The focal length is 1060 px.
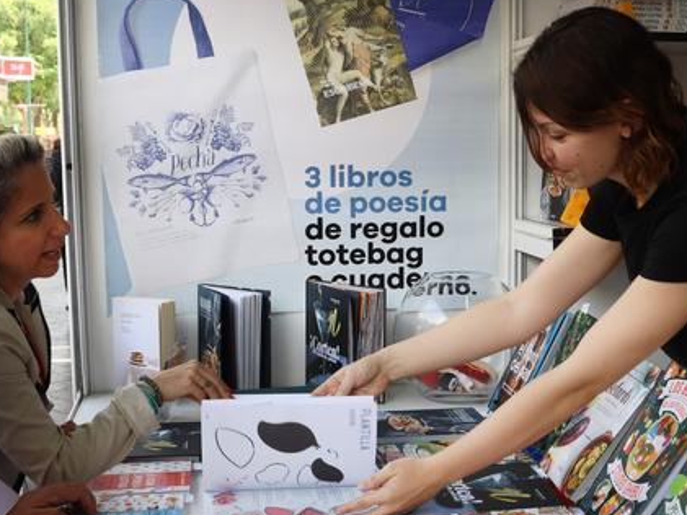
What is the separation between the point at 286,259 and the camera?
3.18 metres

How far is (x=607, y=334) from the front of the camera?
159 centimetres

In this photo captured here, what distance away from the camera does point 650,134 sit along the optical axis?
5.56ft

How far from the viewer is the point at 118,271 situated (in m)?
3.15

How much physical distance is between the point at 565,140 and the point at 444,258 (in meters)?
1.53

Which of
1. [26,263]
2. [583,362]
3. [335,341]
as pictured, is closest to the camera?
[583,362]

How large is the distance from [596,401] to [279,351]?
140cm

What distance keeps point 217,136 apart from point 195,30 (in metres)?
0.31

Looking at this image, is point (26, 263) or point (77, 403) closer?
point (26, 263)

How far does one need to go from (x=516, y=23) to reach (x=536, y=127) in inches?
58.1

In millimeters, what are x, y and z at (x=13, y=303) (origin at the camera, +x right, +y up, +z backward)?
(-654, -93, -2124)

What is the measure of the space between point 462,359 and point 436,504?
0.50 meters

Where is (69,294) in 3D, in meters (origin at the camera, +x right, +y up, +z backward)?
(-0.81, -0.11, -3.14)

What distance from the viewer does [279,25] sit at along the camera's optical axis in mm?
3100

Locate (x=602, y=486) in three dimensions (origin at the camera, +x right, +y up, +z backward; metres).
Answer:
(0.45, -0.39, -1.78)

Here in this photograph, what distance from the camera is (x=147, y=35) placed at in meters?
3.07

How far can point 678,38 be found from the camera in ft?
9.31

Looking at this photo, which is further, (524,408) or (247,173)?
(247,173)

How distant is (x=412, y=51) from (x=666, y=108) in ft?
5.01

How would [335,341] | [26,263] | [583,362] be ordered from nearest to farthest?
1. [583,362]
2. [26,263]
3. [335,341]

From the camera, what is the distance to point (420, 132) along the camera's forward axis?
318cm

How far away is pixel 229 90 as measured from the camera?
3.11 m

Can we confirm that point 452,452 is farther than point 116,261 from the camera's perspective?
No
